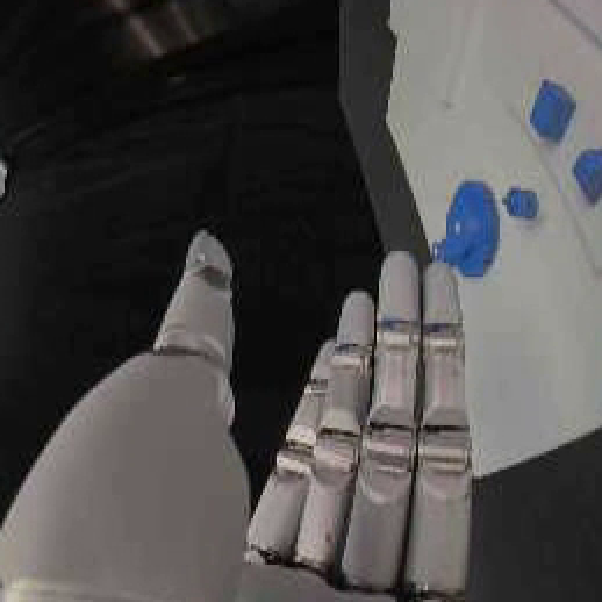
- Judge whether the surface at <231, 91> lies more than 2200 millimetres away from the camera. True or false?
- False
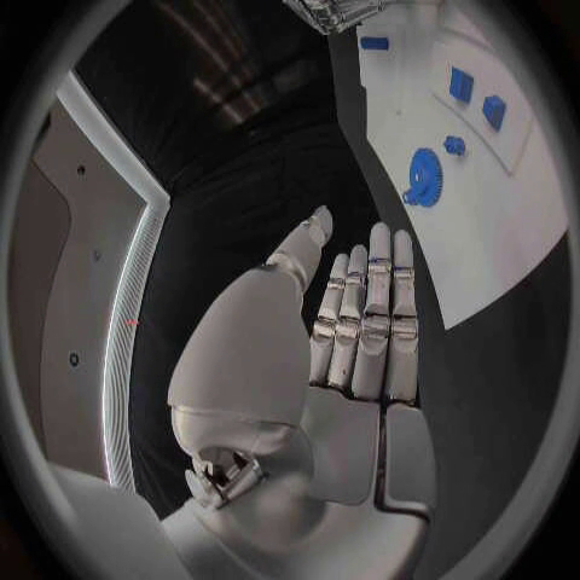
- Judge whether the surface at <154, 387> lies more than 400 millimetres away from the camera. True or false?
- True
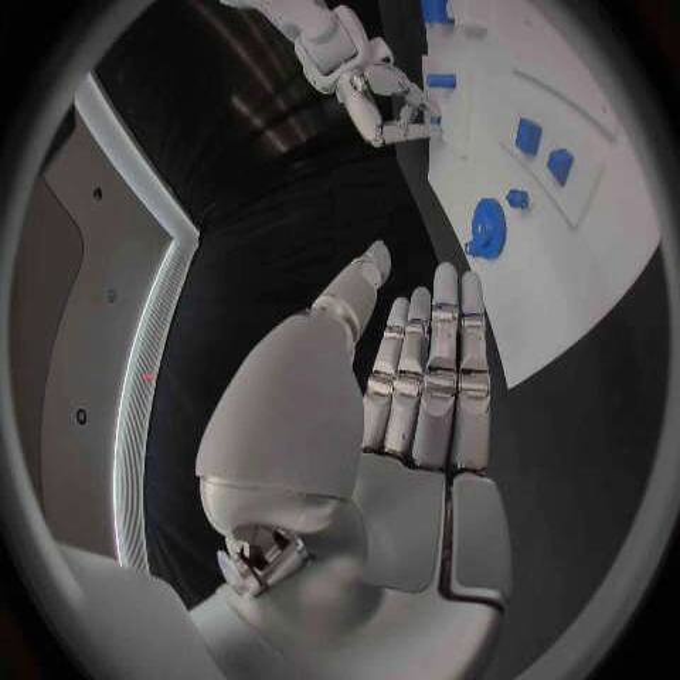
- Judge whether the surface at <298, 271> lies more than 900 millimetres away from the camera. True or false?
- False
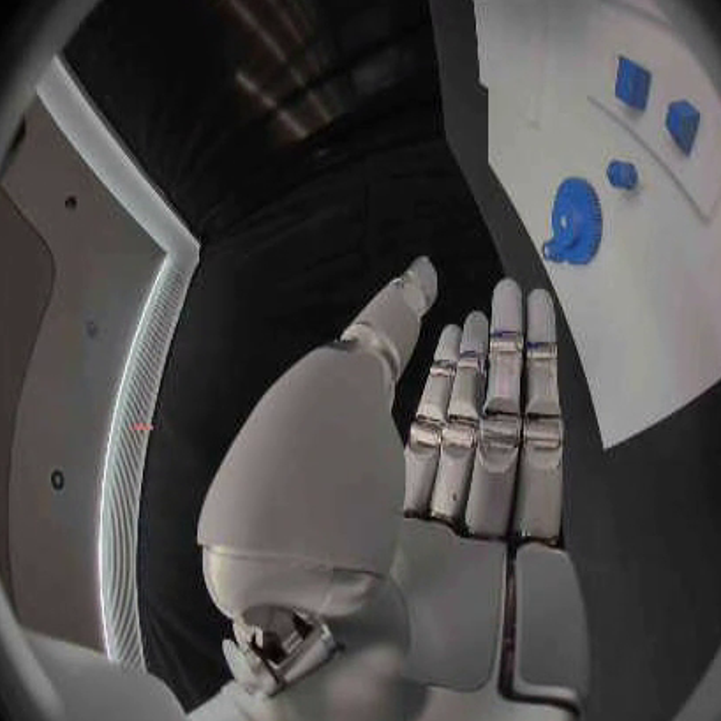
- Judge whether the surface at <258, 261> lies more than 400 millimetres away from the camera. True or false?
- True
